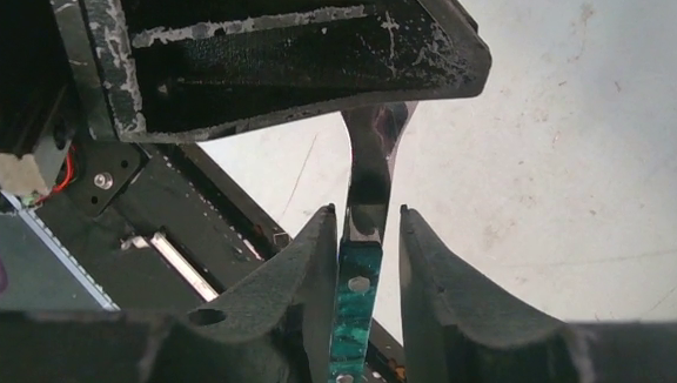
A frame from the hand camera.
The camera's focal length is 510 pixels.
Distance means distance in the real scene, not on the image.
The vector from point 577,263 to point 395,180 has a length of 0.14 meters.
The camera is separated from point 577,263 by 0.35 meters.
Seen from the camera, of point 151,232 and point 329,213 the further one is point 151,232.
In camera coordinates, point 395,180 has a depth of 0.38 meters.
The depth of point 180,148 is 0.42 meters.
